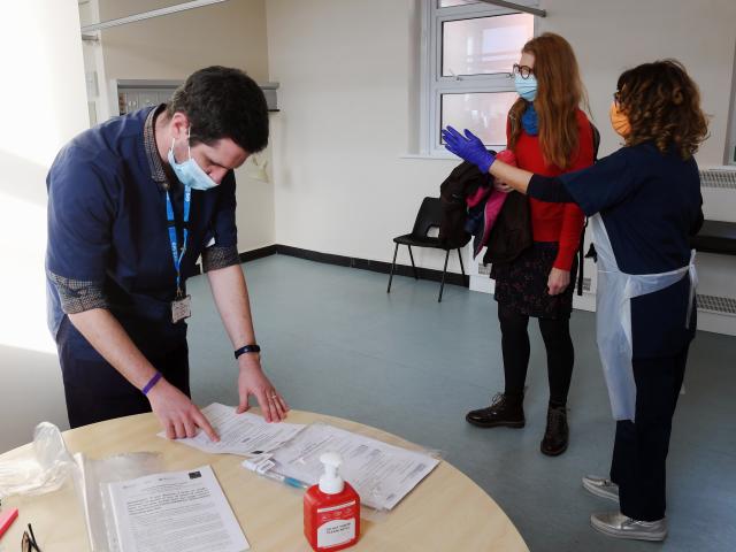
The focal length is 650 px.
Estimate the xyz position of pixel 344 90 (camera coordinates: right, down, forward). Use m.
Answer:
(-0.20, -1.56, 5.45)

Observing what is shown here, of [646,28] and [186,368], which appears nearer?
[186,368]

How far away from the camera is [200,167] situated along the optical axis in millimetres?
1420

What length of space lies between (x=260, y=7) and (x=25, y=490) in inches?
211

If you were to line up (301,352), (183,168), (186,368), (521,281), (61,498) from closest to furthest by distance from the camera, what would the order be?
1. (61,498)
2. (183,168)
3. (186,368)
4. (521,281)
5. (301,352)

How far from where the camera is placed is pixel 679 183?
183 centimetres

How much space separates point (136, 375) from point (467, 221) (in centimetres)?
158

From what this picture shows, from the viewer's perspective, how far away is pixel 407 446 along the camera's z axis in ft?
4.40

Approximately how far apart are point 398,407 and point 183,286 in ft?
5.40

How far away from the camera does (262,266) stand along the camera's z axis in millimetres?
5844

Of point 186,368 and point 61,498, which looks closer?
point 61,498

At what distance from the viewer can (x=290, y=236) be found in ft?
20.4

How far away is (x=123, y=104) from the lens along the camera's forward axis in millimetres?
4754

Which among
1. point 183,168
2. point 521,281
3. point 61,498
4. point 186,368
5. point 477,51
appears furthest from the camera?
point 477,51

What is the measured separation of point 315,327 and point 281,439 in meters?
2.87

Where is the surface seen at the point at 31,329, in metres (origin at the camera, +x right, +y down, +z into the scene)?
(-1.06, 0.17, 2.04)

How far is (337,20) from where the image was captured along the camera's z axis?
17.6 ft

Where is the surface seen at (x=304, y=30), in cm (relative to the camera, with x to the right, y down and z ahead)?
(-55, -213, 561)

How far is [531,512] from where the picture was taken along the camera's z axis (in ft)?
7.41

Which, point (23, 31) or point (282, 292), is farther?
point (282, 292)

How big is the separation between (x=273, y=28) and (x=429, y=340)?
3455mm

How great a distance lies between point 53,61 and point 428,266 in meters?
3.69

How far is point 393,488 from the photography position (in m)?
1.19
